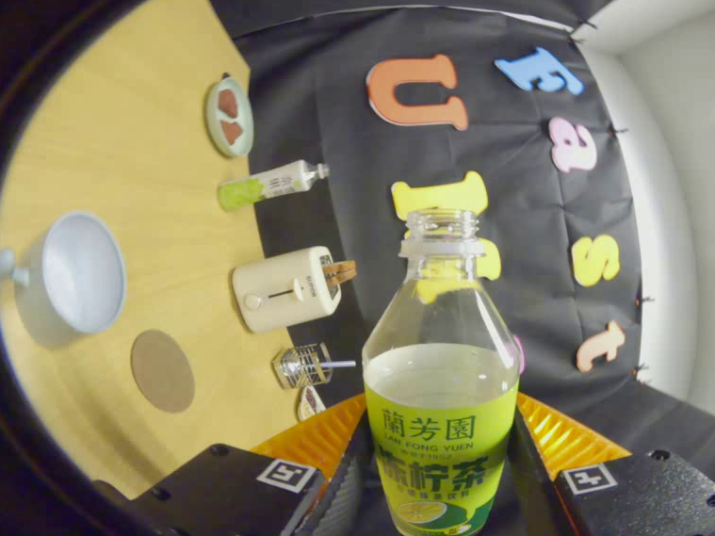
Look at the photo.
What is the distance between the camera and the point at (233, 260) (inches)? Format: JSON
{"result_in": 24}
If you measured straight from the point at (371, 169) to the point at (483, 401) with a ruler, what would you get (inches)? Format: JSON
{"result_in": 31}
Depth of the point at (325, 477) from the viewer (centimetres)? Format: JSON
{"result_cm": 8}
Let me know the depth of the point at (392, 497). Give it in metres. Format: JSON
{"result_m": 0.11}
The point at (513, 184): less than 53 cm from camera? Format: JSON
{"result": false}
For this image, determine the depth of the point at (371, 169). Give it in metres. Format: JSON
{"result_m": 0.78}
